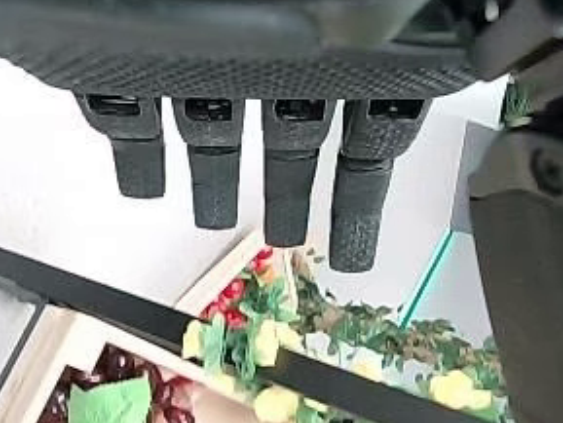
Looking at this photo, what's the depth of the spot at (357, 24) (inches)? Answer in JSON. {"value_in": 2.5}
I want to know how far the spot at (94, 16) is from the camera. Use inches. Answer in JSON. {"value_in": 2.4}
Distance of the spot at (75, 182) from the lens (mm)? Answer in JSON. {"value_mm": 893}
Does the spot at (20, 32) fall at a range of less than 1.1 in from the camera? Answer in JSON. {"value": false}
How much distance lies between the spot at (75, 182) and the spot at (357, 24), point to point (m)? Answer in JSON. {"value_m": 0.891}
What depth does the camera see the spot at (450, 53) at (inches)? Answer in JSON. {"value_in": 3.0}
